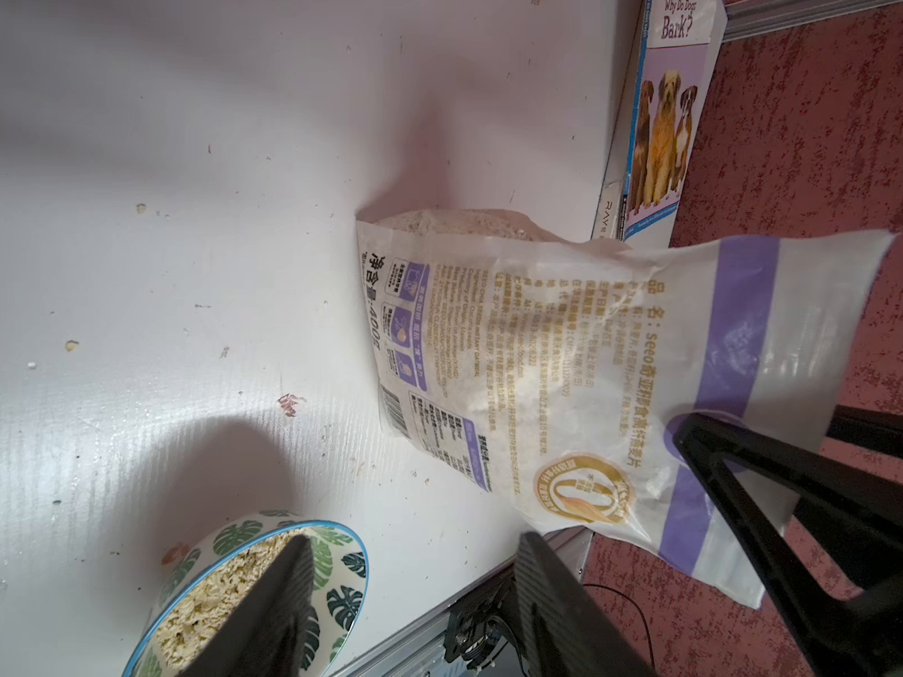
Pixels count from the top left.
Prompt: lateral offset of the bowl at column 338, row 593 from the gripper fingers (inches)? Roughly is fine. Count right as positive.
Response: -2

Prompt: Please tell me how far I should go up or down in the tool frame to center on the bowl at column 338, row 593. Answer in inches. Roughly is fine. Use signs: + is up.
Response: -6

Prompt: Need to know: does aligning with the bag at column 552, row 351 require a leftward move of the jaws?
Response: no

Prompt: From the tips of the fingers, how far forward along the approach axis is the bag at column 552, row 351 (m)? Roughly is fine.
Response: 0.07

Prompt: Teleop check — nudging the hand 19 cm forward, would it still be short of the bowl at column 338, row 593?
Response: no

